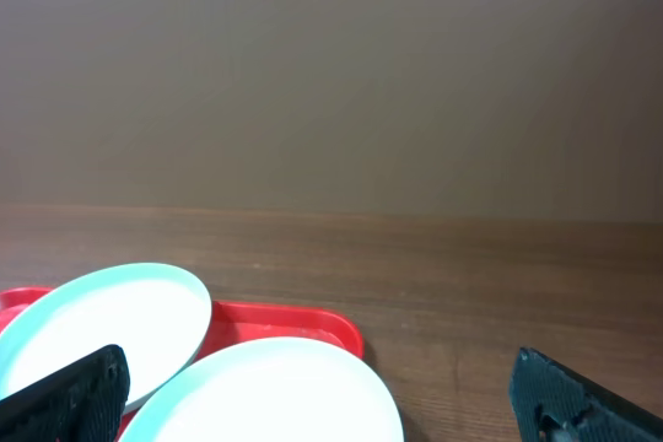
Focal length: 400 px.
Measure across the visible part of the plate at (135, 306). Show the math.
Physical span: about 17.6 cm
Edges: (3, 330), (201, 340)
Span in the image = sqrt((201 - 3)^2 + (340 - 330)^2) = 198 px
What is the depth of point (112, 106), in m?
0.616
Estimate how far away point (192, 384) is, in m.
0.302
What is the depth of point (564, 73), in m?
0.501
